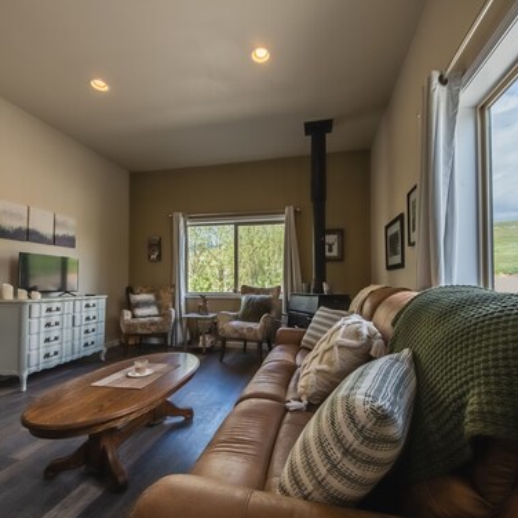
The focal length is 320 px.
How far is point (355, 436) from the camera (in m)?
0.676
